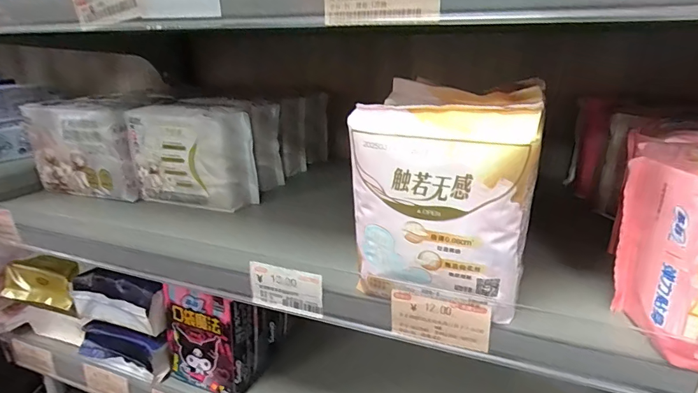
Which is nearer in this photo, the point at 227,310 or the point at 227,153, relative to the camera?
the point at 227,310

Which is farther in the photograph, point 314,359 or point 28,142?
point 28,142

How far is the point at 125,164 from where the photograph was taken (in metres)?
0.42

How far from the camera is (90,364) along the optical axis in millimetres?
392

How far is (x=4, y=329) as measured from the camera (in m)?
0.45

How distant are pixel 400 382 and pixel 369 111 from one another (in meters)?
0.33

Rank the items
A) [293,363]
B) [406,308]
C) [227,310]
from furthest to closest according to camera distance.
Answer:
[293,363]
[227,310]
[406,308]

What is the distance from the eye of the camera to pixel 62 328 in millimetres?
438

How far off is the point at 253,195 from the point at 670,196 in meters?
0.33

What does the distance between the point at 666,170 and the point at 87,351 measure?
1.554 ft

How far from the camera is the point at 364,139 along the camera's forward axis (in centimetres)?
21.7

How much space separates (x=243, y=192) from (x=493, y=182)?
264 millimetres

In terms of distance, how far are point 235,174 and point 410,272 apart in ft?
0.71

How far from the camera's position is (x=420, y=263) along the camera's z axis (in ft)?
0.76

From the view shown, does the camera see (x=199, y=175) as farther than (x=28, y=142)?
No

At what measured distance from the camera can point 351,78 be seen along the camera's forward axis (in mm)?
539

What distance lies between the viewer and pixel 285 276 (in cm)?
27.6

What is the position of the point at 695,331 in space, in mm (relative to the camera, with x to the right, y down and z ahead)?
(159, 62, 195)

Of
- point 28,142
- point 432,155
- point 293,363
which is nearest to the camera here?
point 432,155

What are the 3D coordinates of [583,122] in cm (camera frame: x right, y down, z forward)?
(23.4, -7.4, 42.2)

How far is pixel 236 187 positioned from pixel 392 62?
0.27m

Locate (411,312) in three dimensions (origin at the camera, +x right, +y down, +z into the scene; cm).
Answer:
(3.7, 6.8, 24.7)

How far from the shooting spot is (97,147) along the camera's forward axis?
0.41 metres
